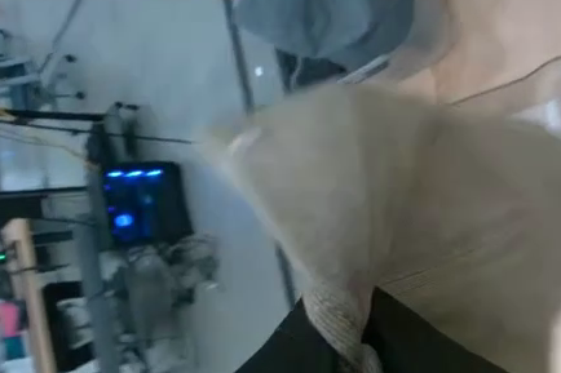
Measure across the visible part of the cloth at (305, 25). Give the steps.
Physical span ≈ 17.9 cm
Edges: (238, 25), (410, 25)
Span in the image = 410 − 238 = 172 px
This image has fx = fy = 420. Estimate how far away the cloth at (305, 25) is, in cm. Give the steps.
Depth = focal length × physical span ÷ span in the image = 420 × 17.9 ÷ 172 = 43.7 cm
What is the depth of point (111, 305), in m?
2.543
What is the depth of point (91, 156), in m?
2.798
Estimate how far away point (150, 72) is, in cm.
267.0
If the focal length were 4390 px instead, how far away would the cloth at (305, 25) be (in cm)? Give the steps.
Depth = focal length × physical span ÷ span in the image = 4390 × 17.9 ÷ 172 = 456.9 cm
